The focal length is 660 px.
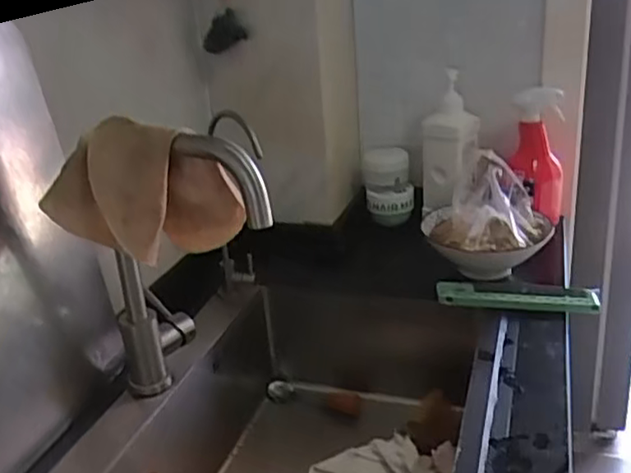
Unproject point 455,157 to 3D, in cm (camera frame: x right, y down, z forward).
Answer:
(22.4, -12.7, 105.2)

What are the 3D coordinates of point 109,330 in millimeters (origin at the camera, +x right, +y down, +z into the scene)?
(-255, 116, 815)

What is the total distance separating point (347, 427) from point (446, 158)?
45.5 cm

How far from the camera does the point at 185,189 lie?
0.670m

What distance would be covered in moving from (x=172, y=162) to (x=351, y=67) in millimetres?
596

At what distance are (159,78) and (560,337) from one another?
666mm

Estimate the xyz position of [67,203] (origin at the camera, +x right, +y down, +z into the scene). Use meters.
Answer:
(-0.254, -0.034, 0.675)

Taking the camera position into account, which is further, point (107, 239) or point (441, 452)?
point (441, 452)

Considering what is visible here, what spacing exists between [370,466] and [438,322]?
1.065 ft

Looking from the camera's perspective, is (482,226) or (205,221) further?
(482,226)

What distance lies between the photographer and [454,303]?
3.044 feet

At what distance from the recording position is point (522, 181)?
1.076 m

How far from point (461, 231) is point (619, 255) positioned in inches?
40.44

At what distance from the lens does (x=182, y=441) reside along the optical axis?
3.781 feet

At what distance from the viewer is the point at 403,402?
99.3 cm

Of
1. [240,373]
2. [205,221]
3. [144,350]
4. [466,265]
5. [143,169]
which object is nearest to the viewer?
[143,169]

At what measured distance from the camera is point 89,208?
2.210 feet

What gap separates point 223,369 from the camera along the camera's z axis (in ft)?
3.593

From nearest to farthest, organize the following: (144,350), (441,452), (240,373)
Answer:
(144,350), (441,452), (240,373)

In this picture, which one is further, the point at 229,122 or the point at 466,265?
the point at 466,265

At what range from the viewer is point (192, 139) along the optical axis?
24.10 inches

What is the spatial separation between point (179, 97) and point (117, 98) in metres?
0.114

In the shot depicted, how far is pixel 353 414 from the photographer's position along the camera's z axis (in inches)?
39.72
